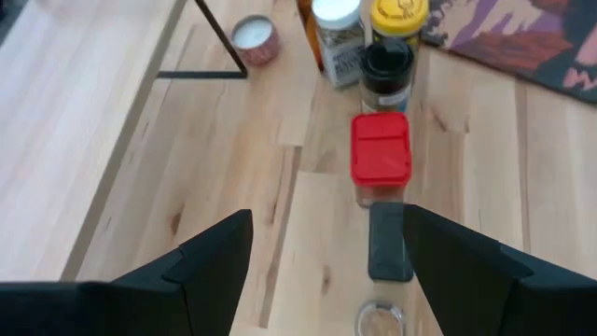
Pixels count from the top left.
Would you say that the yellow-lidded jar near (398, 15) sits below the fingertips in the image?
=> no
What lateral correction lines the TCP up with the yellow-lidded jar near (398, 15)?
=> 0.073 m to the right
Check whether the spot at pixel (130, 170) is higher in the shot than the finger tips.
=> yes
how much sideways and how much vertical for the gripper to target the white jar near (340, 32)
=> 0.027 m to the right and 0.082 m up
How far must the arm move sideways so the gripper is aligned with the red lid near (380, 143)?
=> 0.054 m to the right
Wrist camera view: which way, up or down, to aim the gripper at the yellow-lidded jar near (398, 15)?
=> up
